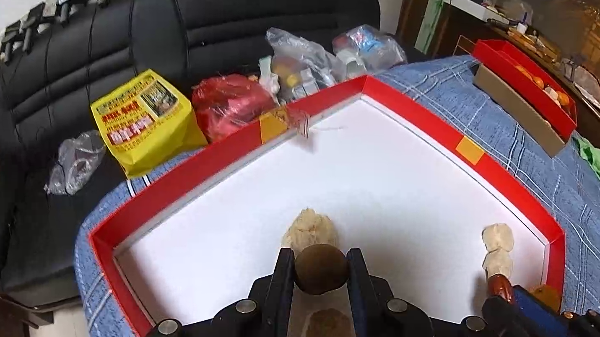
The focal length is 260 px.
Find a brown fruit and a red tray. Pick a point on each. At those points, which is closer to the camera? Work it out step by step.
Brown fruit: pixel (321, 265), depth ≈ 10.6 cm
Red tray: pixel (500, 57), depth ≈ 31.4 cm
Compare the depths: 10.6 < 31.4
Closer: brown fruit
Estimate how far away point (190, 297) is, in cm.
11.5
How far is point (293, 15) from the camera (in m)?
0.844
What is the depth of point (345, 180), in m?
0.180
